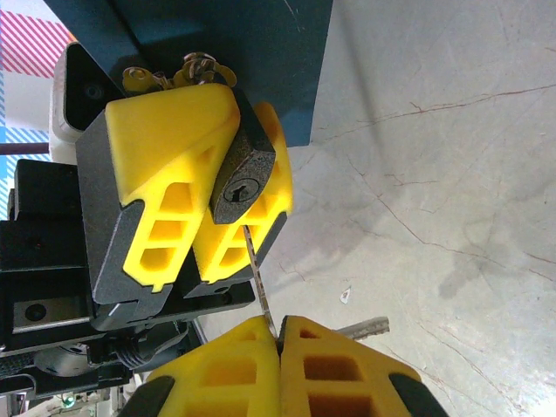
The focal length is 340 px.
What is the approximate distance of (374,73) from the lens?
157 mm

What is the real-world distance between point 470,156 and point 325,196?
0.084 metres

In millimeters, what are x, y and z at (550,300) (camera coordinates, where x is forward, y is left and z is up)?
(95, -75, -26)

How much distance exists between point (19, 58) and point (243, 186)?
645 mm

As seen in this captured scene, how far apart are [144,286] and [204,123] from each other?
5.5 centimetres

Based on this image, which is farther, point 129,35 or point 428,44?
point 428,44

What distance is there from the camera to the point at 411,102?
0.454ft

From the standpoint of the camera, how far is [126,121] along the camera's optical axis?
3.43 inches

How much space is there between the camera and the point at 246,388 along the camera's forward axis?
0.198 ft

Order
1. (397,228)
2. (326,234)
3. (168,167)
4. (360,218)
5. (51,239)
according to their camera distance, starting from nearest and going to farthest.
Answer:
1. (168,167)
2. (51,239)
3. (397,228)
4. (360,218)
5. (326,234)

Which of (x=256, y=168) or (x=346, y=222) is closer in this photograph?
(x=256, y=168)

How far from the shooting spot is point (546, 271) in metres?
0.096

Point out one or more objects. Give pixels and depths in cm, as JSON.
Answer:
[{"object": "small dark-bodied padlock", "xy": [242, 181], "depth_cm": 9.3}]

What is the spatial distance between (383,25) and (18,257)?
0.168 meters

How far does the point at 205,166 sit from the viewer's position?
91mm

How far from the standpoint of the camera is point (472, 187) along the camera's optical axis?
0.378ft

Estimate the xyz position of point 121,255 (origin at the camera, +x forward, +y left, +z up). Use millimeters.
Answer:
(93, 43, -13)

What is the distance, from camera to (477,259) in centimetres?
11.3
